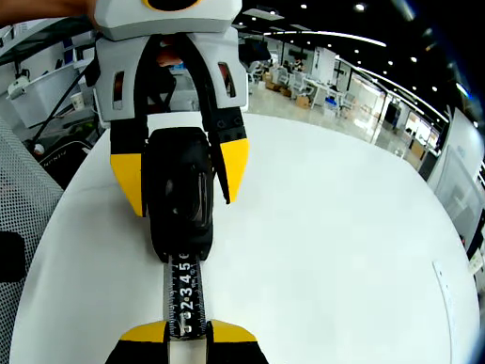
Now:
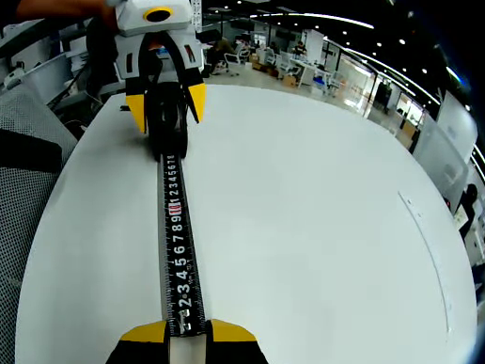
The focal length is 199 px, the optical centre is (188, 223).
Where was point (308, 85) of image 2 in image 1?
[320, 105]
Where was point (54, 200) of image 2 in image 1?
[28, 297]
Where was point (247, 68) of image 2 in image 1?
[260, 87]
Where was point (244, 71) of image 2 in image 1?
[257, 90]
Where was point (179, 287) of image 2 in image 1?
moved
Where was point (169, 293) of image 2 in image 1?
moved
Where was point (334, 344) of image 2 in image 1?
out of view
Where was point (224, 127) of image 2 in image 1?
[256, 192]
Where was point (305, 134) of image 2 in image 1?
[350, 197]
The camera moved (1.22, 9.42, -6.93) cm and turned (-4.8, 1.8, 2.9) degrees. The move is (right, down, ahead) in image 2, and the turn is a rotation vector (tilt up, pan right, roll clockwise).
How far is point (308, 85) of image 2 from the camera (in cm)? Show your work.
Match in image 1: (320, 105)
Lens distortion: too large to triangulate
Depth ≈ 283.4 cm
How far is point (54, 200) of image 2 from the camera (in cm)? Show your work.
Match in image 1: (28, 297)
Lens distortion: too large to triangulate
Depth ≈ 20.4 cm
